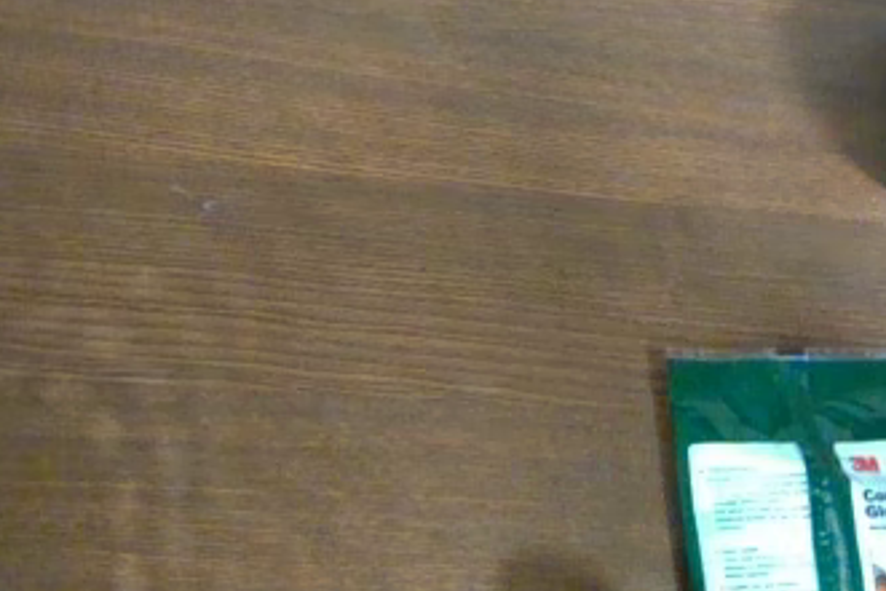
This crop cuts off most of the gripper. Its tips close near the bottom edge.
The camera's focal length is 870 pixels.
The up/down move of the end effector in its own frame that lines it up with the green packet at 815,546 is 203 mm down.
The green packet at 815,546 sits 346 mm from the gripper's fingertips.
